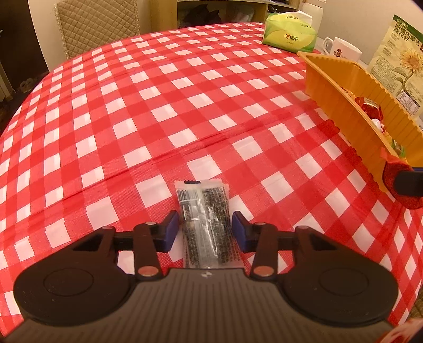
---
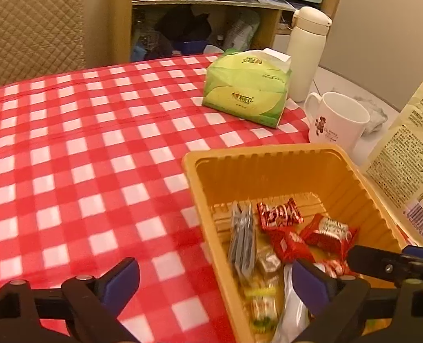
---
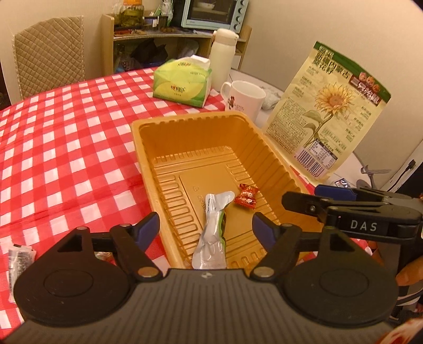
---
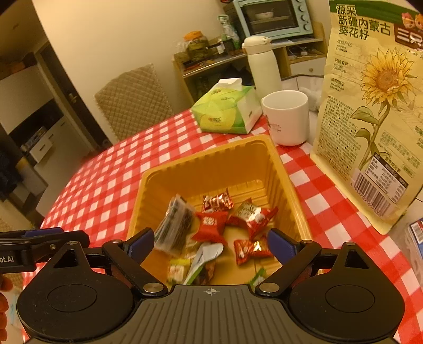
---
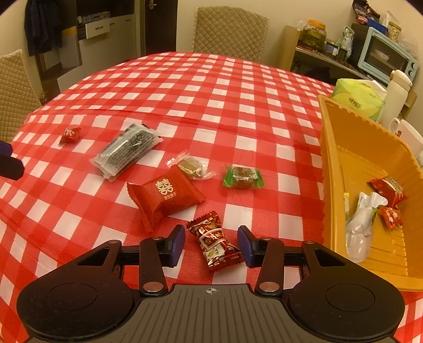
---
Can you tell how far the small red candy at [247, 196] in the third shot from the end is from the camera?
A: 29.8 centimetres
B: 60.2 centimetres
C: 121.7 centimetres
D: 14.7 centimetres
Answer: A
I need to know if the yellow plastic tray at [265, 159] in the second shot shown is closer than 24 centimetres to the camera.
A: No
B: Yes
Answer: A
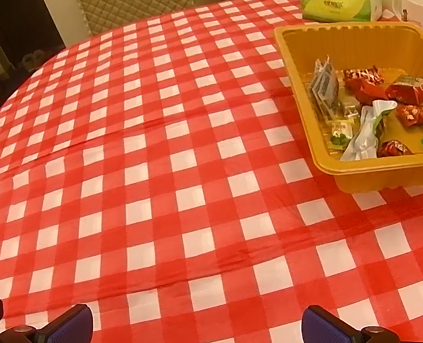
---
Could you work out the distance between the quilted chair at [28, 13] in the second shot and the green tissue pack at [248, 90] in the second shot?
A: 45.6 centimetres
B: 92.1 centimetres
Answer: B
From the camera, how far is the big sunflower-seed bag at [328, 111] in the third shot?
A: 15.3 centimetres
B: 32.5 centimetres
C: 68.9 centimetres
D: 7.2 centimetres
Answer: B
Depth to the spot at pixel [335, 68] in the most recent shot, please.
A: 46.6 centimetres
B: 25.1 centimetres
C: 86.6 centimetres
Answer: A
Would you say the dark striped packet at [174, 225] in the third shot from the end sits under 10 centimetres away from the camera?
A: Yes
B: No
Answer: B
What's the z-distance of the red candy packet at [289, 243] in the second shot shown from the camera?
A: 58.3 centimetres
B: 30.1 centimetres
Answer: B
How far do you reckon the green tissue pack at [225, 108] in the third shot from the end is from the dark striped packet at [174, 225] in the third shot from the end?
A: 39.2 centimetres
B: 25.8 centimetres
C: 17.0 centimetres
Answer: B
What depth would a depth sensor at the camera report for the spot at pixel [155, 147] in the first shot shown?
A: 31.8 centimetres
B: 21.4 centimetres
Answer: B
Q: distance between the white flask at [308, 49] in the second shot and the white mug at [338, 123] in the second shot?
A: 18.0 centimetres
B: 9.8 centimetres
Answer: A
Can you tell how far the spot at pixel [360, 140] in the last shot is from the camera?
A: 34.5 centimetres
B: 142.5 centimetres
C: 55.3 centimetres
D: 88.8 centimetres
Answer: A
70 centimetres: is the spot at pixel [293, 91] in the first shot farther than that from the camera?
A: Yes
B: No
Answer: B
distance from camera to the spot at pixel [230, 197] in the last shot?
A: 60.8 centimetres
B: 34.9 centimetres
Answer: B
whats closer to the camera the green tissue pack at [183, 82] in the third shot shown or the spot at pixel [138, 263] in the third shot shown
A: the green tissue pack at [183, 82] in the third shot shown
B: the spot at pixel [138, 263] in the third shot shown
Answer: B
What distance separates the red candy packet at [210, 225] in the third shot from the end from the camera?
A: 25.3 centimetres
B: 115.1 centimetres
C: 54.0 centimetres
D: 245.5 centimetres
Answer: A
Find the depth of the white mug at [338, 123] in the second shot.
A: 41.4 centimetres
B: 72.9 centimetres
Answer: A
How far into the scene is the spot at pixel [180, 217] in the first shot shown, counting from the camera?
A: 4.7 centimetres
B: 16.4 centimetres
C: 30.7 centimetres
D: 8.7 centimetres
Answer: B
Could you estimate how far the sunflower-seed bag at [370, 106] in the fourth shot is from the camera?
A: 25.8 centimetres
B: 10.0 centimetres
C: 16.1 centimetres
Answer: C
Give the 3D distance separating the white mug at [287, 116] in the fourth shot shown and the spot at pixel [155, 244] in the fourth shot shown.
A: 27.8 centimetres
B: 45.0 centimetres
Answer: A
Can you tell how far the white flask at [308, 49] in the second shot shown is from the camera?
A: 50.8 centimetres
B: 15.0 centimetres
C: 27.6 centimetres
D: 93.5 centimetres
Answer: A
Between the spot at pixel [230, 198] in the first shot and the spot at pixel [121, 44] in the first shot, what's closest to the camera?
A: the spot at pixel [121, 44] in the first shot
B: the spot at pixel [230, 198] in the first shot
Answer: B
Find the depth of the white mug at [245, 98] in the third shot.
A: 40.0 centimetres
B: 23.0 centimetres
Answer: A
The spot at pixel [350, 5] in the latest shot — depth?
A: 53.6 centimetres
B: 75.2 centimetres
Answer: A
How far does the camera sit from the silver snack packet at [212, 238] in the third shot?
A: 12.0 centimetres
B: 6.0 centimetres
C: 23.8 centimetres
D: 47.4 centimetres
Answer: C
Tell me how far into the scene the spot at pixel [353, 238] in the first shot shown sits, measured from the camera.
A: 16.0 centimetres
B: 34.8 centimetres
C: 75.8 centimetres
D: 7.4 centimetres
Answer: A
